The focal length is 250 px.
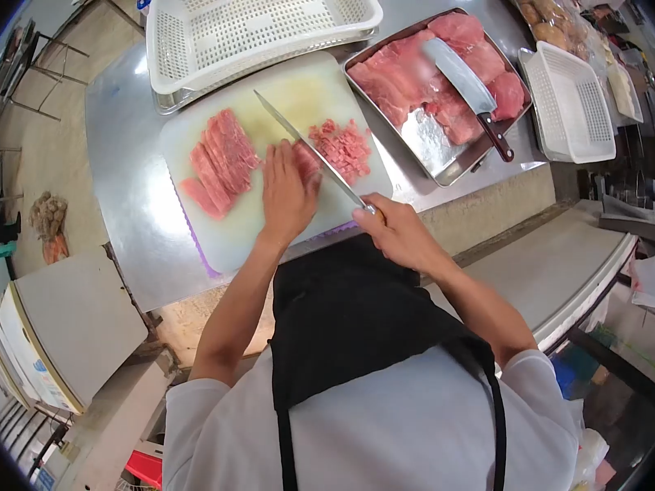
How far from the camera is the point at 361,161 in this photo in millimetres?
434

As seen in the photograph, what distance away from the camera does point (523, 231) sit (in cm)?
121.3

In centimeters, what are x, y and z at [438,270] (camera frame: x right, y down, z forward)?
(14.3, 3.3, 30.1)

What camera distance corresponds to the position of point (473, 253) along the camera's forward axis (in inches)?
51.47

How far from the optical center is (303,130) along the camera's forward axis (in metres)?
0.43

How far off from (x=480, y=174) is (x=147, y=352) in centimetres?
195.8

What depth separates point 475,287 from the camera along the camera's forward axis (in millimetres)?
295

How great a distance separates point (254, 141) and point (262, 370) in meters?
0.41

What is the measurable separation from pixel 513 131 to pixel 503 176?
0.467 ft

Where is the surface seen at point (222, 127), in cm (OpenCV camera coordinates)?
(-19.4, -21.7, 39.8)

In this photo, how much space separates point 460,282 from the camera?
0.974ft

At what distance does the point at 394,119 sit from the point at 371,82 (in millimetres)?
86

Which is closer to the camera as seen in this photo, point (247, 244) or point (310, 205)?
point (310, 205)

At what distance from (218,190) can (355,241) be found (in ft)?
0.89

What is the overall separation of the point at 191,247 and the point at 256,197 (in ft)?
0.63

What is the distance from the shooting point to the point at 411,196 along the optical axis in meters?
0.50

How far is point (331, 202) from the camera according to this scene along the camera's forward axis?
476 mm

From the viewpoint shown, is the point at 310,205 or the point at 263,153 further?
the point at 263,153

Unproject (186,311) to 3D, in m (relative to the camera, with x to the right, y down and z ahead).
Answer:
(-0.924, 0.436, 1.426)

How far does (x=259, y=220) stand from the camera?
1.496 ft
